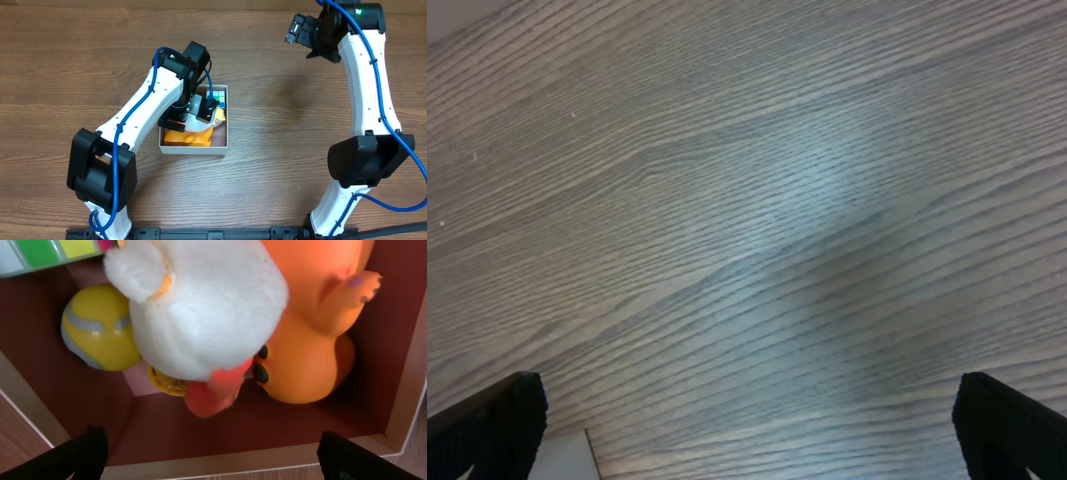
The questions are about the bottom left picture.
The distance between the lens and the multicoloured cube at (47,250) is 10.0 cm.
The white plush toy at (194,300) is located 5.9 cm from the end effector's fingertips.
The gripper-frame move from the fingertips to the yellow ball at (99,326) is 6.3 cm to the left, 3.6 cm up and 4.5 cm forward.
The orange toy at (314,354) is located 6.9 cm from the end effector's fingertips.
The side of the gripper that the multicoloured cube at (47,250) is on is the left.
